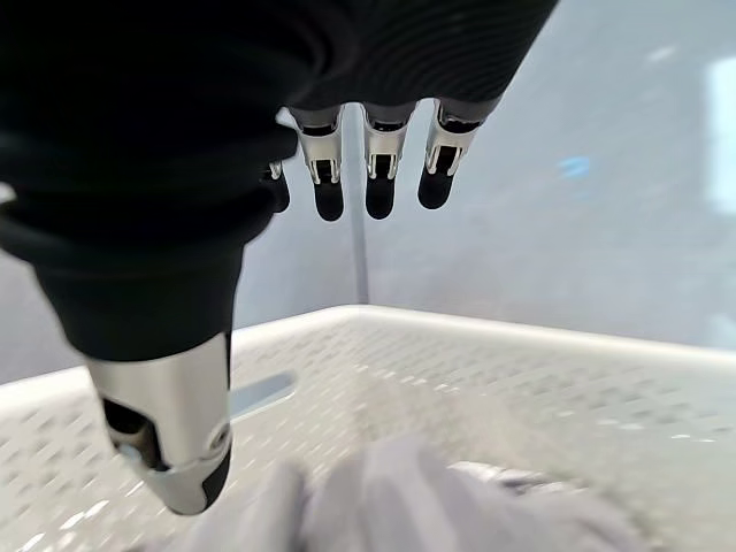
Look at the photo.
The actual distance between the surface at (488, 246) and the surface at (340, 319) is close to 0.267 m.
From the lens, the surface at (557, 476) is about 0.270 m away.
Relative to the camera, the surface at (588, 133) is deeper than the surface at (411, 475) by 0.235 m.
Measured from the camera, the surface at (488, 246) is 0.483 m away.
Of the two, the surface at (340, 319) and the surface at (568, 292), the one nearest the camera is the surface at (340, 319).
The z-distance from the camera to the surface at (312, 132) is 0.128 m.
